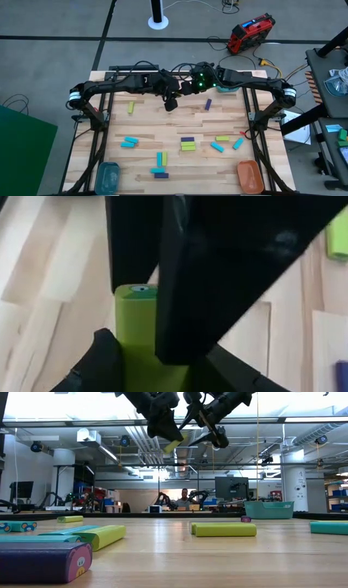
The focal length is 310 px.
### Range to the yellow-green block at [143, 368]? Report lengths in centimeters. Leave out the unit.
9.3

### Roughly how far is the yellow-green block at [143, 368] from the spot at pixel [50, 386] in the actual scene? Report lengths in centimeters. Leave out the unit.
25.5

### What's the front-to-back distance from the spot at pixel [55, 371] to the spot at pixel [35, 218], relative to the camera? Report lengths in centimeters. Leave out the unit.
8.1

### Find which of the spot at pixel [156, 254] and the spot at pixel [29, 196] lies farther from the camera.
spot at pixel [29, 196]

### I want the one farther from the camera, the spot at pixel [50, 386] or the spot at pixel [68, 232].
spot at pixel [68, 232]

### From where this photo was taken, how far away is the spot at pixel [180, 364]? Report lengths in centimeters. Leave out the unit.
8.2

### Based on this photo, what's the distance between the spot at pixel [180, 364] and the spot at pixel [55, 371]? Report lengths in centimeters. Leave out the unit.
27.1

